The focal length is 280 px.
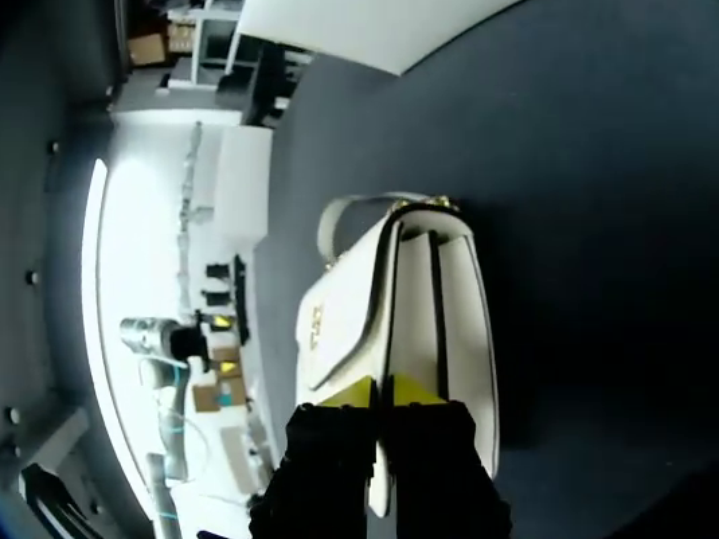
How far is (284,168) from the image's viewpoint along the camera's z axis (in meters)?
0.564

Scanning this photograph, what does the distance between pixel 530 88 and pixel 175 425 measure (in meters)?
1.039

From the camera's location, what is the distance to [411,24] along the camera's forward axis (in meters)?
0.143

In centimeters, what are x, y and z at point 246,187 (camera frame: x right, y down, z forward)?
(-29.4, -20.9, 67.4)

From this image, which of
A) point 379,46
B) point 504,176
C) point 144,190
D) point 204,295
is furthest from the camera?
point 144,190

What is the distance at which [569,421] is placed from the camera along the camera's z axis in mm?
96

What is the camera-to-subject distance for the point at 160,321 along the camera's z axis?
1.852ft

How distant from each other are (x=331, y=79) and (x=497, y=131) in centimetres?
32.4

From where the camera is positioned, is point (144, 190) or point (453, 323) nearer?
point (453, 323)

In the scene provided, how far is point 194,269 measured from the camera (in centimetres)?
279.0

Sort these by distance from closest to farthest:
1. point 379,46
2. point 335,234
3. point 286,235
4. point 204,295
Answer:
1. point 379,46
2. point 335,234
3. point 286,235
4. point 204,295

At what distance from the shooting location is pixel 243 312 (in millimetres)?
2000

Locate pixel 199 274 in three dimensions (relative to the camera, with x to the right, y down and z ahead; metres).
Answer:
(-1.781, 0.061, 2.814)

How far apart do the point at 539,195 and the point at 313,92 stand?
0.447 meters

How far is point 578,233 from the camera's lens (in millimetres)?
100

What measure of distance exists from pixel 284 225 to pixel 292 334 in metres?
0.212

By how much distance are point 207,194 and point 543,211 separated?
3.509 meters

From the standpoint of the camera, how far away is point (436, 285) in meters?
0.130

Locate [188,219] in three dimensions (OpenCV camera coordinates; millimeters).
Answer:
(-1412, -402, 2022)

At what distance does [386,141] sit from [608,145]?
186mm

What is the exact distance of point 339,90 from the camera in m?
0.328

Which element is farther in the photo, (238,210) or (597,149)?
(238,210)

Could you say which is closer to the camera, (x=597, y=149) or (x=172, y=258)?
(x=597, y=149)
